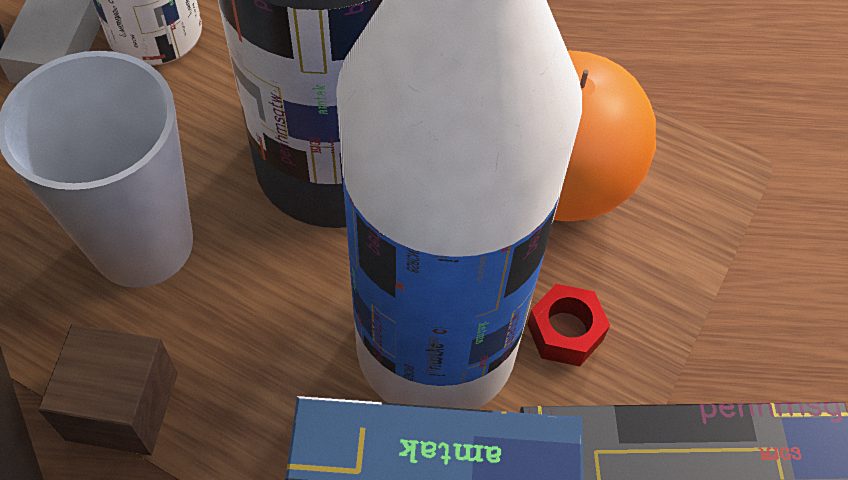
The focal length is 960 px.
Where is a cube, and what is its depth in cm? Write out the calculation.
Position in the image: (109, 389)
Endpoints: (50, 378), (169, 399)
Size in the image = √((169 − 50)² + (399 − 378)²) = 121 px
Real size ≈ 5.3 cm
Depth = focal length × real size / size in the image = 960 × 5.3 / 121 = 42.0 cm
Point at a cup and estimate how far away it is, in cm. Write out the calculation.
Position in the image: (97, 140)
Endpoints: (41, 67), (191, 246)
Size in the image = √((191 − 41)² + (246 − 67)²) = 234 px
Real size ≈ 11.0 cm
Depth = focal length × real size / size in the image = 960 × 11.0 / 234 = 45.1 cm
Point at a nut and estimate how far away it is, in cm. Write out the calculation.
Position in the image: (577, 307)
Endpoints: (560, 362), (576, 288)
Size in the image = √((576 − 560)² + (362 − 288)²) = 76 px
Real size ≈ 3.6 cm
Depth = focal length × real size / size in the image = 960 × 3.6 / 76 = 45.5 cm
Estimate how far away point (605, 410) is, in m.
0.372
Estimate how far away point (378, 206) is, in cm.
30.0
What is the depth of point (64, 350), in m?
0.408
